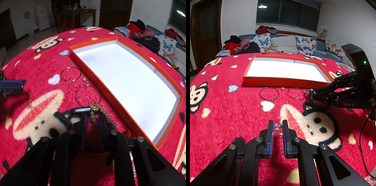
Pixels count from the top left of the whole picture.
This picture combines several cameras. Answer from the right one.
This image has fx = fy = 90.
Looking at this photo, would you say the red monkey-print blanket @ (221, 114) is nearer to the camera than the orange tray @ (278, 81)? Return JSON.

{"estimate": true}

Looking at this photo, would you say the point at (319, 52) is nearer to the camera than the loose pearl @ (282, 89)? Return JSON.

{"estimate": false}

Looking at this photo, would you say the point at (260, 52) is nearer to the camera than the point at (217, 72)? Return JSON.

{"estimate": false}

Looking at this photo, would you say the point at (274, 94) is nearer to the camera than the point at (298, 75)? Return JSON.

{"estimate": true}

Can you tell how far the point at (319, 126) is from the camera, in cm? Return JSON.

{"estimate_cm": 16.9}

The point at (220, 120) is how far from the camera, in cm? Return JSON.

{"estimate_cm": 14.4}

